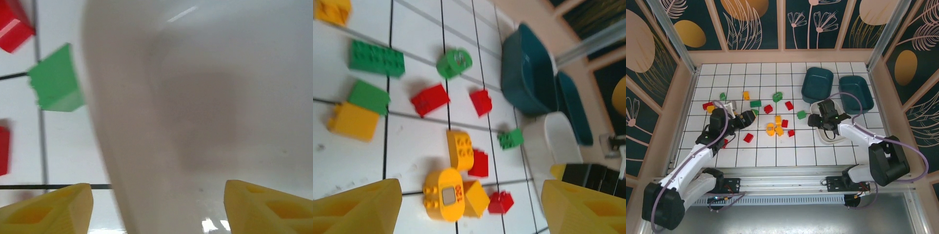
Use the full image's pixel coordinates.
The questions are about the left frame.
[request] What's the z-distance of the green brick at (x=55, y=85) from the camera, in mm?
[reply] 136 mm
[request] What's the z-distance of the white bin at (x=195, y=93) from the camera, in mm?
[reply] 146 mm
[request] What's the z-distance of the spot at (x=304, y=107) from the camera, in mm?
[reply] 129 mm
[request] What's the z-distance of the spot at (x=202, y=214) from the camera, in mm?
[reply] 142 mm
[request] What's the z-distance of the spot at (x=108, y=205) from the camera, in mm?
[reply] 160 mm
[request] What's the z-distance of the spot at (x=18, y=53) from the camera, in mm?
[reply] 184 mm
